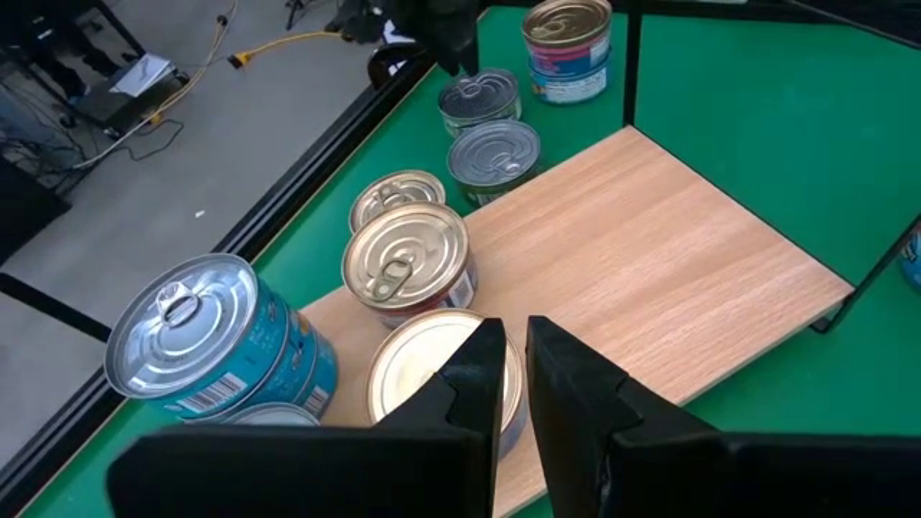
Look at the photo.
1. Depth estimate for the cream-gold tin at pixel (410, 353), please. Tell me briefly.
It's roughly 25.6 cm from the lens.
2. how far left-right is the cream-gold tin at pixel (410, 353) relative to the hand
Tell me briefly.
Something like 4.0 cm to the left.
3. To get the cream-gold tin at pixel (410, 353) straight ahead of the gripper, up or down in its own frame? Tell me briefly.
It's down.
